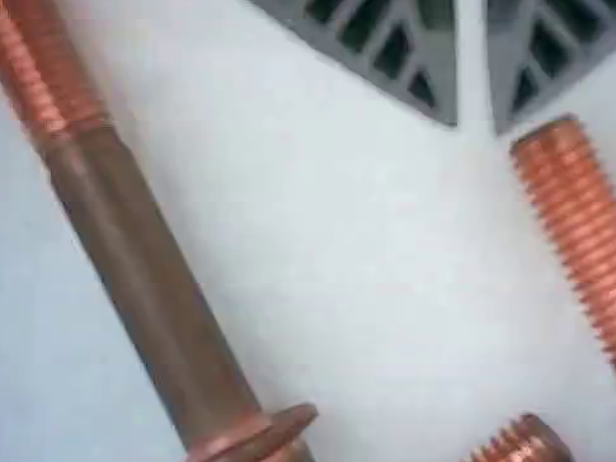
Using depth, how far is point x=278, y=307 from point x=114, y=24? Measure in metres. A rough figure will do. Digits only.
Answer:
0.09
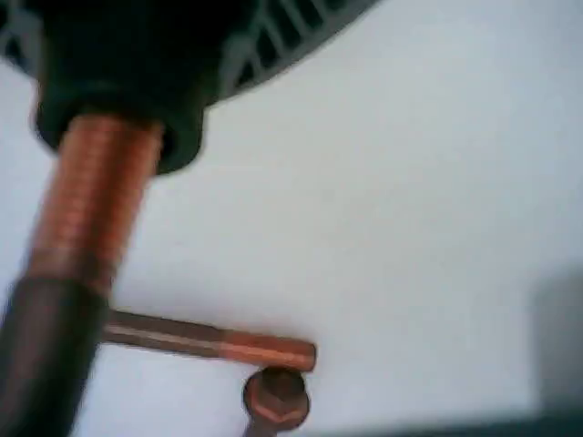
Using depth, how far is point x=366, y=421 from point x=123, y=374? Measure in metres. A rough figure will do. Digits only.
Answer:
0.12
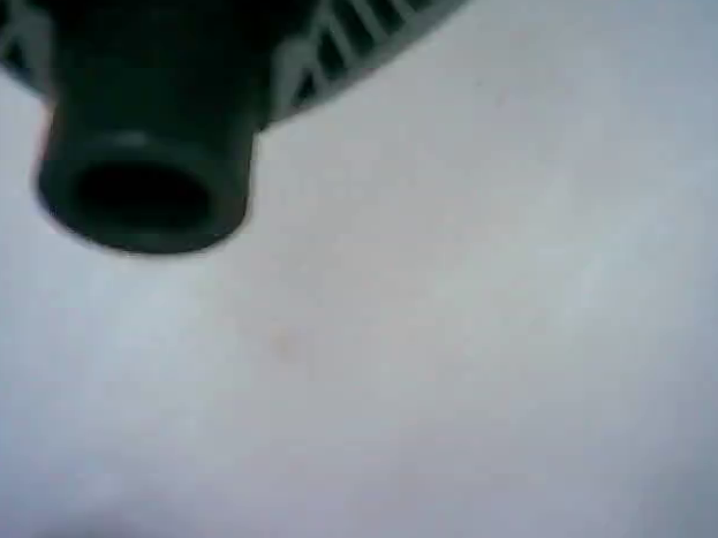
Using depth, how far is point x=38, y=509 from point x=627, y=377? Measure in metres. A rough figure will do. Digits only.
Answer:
0.24
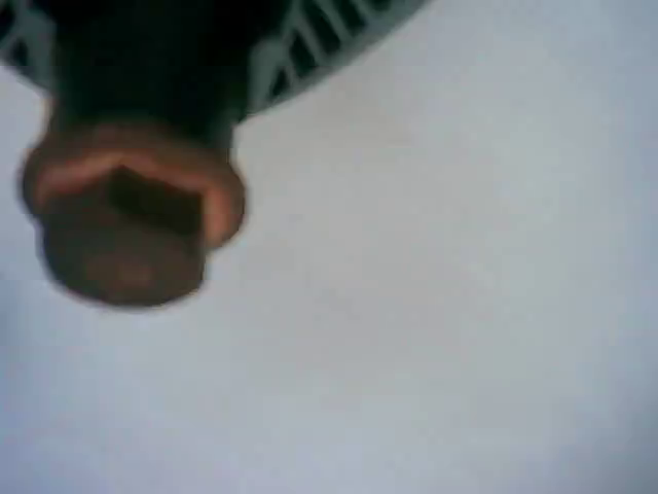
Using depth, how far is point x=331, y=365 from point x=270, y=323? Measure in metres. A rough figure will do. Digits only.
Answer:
0.03
